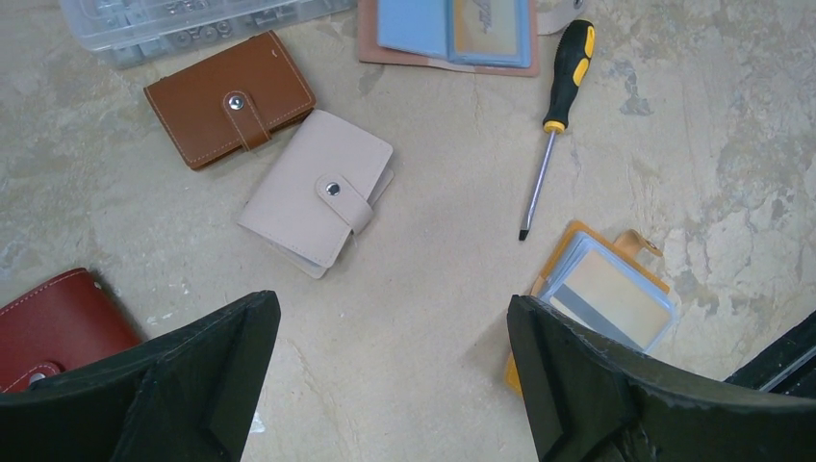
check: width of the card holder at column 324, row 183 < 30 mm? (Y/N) N
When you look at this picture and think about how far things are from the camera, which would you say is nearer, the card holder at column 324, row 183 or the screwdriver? the card holder
